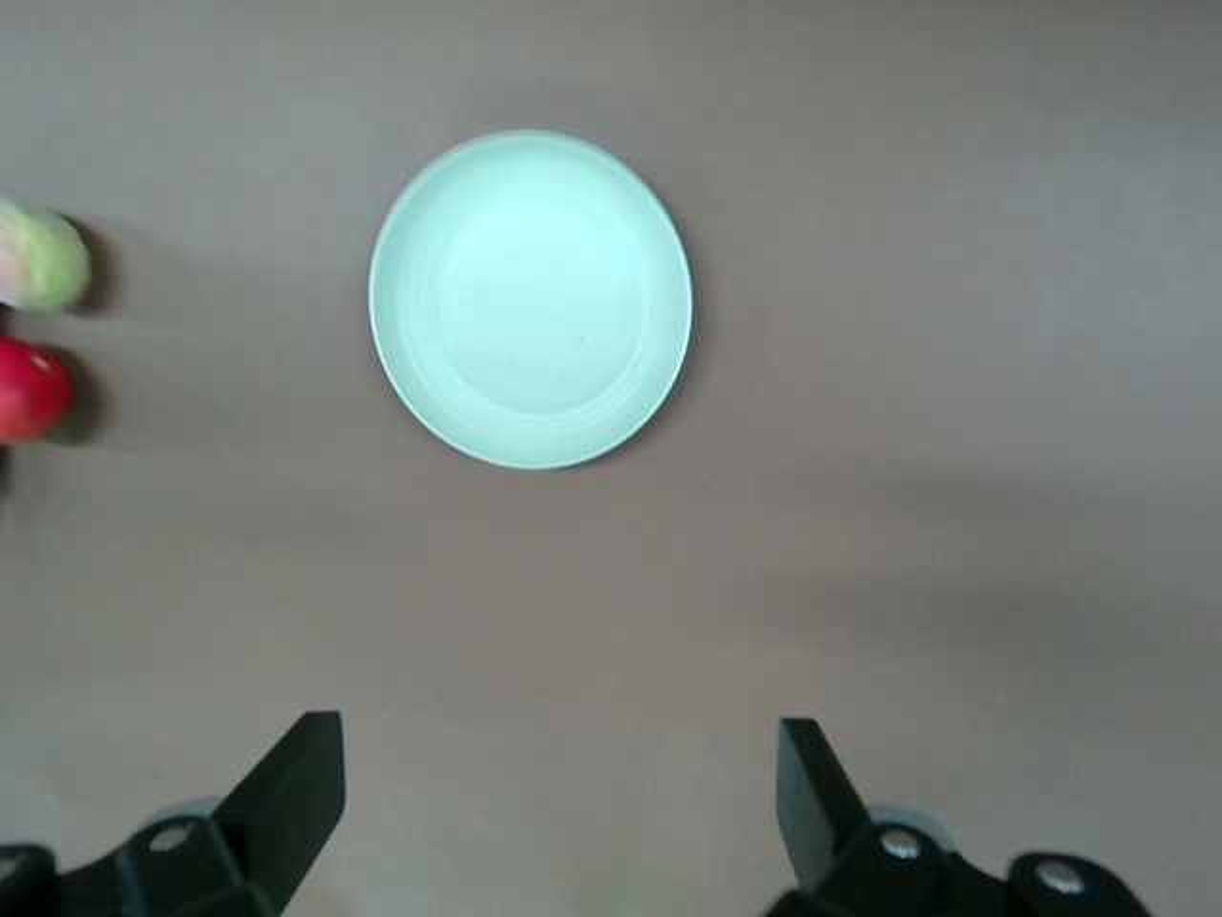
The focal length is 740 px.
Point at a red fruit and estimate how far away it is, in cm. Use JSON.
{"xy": [35, 383], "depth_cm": 53.8}
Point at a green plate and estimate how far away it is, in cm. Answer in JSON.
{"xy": [531, 285], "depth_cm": 52.4}
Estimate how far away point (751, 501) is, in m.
0.544
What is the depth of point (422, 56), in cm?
50.4
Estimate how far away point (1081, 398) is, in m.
0.502
